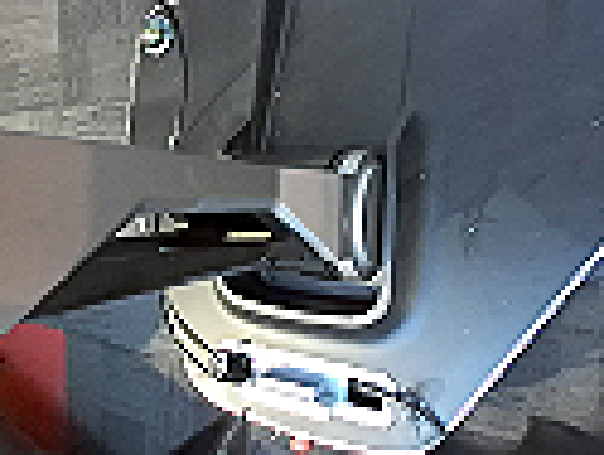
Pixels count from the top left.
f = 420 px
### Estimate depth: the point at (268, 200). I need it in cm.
29.0 cm

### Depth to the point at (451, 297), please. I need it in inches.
15.9 in

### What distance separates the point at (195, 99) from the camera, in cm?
58.3 cm

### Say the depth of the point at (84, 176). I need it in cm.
17.3 cm

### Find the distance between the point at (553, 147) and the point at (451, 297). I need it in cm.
16.4 cm

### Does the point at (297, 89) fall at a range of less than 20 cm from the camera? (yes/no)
no

